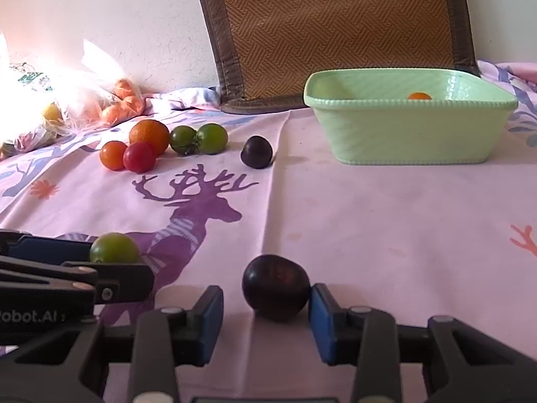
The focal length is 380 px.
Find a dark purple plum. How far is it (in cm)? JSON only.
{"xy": [275, 293], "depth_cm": 13.6}
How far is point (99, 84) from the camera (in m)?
0.536
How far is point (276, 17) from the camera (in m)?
0.495
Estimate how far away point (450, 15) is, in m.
0.442
